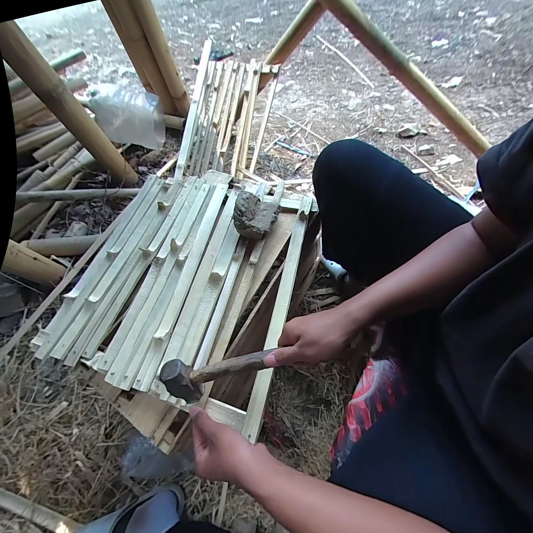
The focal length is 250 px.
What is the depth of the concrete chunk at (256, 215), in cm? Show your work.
Edge pixels: (235, 201), (277, 219)
Actual size: about 10.2 cm
Size in pixels = sqrt((277 - 235)^2 + (219 - 201)^2) = 46 px
Distance from the camera = focal length * actual size / size in pixels = 250 * 10.2 / 46 = 55.4 cm
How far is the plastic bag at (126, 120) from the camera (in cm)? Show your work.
Edge pixels: (89, 109), (163, 109)
Actual size: about 36.5 cm
Size in pixels = 163 - 89 = 74 px
Distance from the camera = focal length * actual size / size in pixels = 250 * 36.5 / 74 = 123.3 cm
